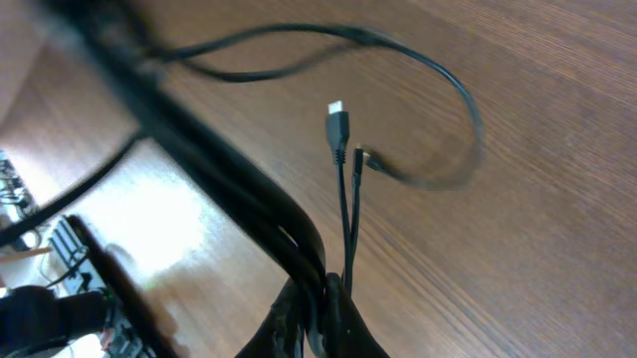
the camera and point (300, 43) more than 92 cm apart?
A: No
B: Yes
A

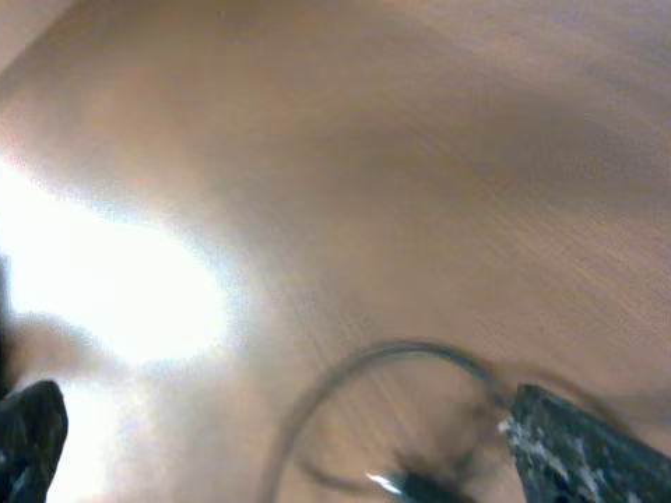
the camera and point (214, 71) more than 40 cm apart?
A: No
B: Yes
B

